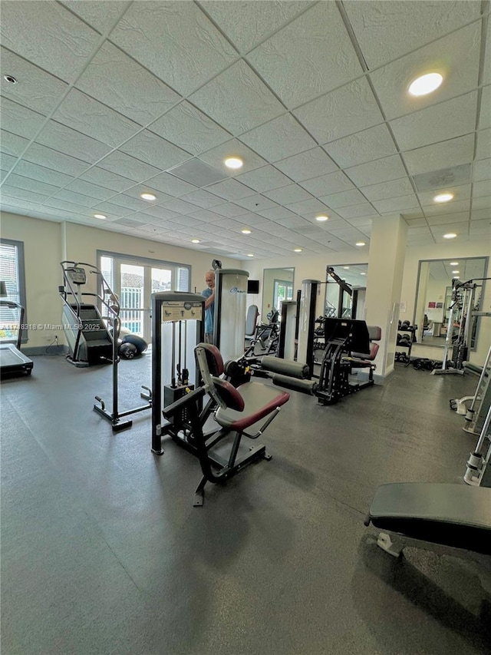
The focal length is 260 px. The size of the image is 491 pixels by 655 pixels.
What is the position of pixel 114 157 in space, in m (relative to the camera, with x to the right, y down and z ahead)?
(-1.53, -2.00, 3.01)

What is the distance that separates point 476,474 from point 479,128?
9.55 ft

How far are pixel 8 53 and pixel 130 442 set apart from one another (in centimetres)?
307

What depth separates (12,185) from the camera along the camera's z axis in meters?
3.93

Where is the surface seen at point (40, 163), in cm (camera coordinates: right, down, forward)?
(-259, -207, 325)

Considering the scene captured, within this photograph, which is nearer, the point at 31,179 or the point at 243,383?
the point at 243,383

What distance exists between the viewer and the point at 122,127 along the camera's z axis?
246 cm

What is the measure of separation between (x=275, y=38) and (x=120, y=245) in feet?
20.3

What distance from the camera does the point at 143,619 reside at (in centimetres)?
110

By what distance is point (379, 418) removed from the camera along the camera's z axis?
10.7 feet

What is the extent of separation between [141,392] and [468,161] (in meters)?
4.80

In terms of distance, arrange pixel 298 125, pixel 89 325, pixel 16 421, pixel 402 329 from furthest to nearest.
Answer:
pixel 402 329 → pixel 89 325 → pixel 16 421 → pixel 298 125

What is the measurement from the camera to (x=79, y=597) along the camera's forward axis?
1.17 meters

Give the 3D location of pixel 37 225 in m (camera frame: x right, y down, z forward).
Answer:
(-4.59, -2.25, 5.66)

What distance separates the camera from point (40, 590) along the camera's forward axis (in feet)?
3.92

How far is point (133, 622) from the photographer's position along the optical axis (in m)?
1.08

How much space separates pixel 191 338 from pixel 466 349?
20.6ft

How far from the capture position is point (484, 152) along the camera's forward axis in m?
2.58

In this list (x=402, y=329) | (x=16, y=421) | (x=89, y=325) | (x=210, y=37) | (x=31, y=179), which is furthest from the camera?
(x=402, y=329)

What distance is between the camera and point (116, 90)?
2.01 metres

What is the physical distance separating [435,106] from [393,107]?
0.32m

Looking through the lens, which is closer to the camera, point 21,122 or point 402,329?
point 21,122

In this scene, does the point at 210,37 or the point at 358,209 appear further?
the point at 358,209
